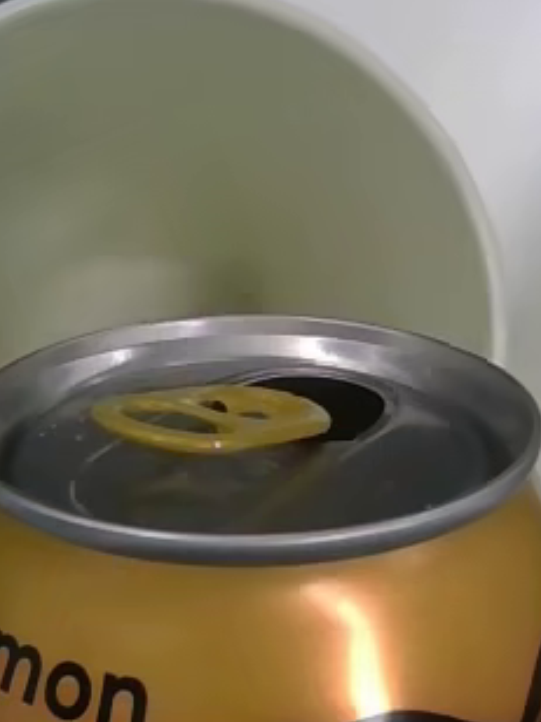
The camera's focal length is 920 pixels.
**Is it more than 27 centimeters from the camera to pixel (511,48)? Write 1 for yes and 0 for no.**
1

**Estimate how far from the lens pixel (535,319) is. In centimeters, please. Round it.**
~55 centimeters

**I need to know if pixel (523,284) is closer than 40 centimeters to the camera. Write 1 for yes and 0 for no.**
0

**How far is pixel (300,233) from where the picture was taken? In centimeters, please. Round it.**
~37 centimeters

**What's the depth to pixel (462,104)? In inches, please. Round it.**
~23 inches

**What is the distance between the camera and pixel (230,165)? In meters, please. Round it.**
~0.36 meters

